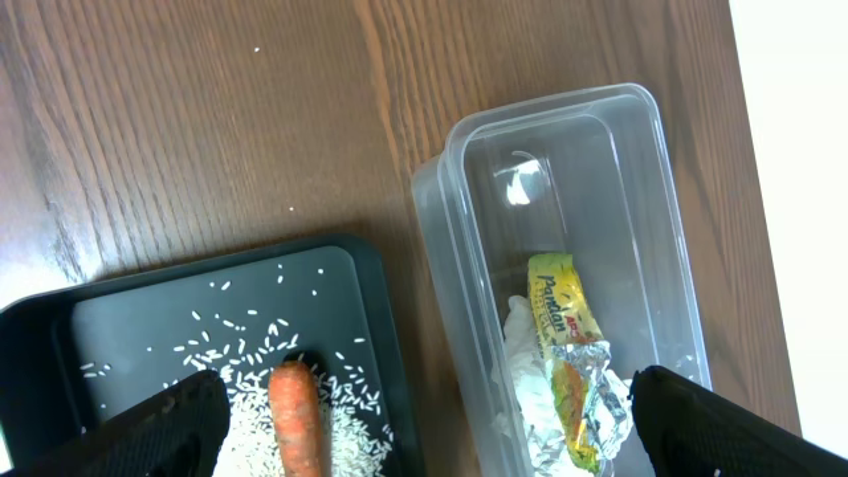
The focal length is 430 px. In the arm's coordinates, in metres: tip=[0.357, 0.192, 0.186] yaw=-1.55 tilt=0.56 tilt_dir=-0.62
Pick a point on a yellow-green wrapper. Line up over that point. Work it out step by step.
Yellow-green wrapper: pixel (563, 312)
Going straight down, the gripper lands at: (316, 286)
Error right in the image ≈ 0.174 m
Error up in the image ≈ -0.021 m
Image right, in the arm's axes = (cos(yaw), sin(yaw)) = (cos(-1.55), sin(-1.55)) = (0.021, -1.000)
Image up, in the arm's axes = (-sin(yaw), cos(yaw)) = (1.000, 0.021)
Move = error right × image right + error up × image up = 0.174 × (0.021, -1.000) + (-0.021) × (1.000, 0.021) = (-0.017, -0.174) m
New position = tip + move = (0.357, 0.192) + (-0.017, -0.174) = (0.340, 0.018) m
Distance to move = √((-0.017)² + (-0.174)²) = 0.175 m
Already lined up (within 0.02 m)? 0.175 ≥ 0.02, so no
